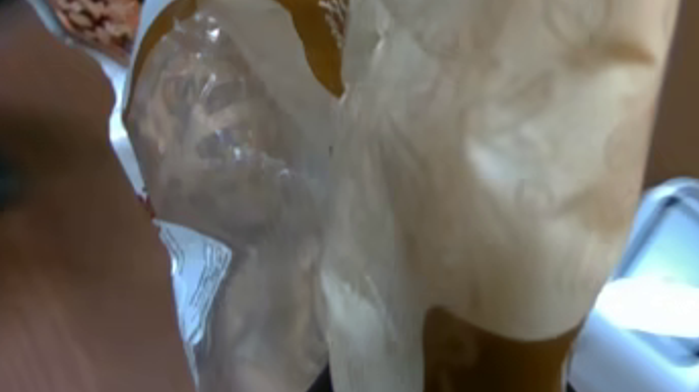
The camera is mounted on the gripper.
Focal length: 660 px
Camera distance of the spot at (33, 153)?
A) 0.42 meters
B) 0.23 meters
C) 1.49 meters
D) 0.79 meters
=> A
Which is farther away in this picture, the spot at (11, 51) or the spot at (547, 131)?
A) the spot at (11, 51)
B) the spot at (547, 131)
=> A
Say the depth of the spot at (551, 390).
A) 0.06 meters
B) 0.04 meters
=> A
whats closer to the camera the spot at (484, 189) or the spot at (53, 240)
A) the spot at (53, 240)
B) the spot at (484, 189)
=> B
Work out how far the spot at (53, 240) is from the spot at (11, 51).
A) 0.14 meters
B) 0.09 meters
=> A
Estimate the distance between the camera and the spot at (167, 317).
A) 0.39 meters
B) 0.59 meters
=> A
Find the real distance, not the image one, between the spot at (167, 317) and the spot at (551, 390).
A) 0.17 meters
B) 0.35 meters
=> B
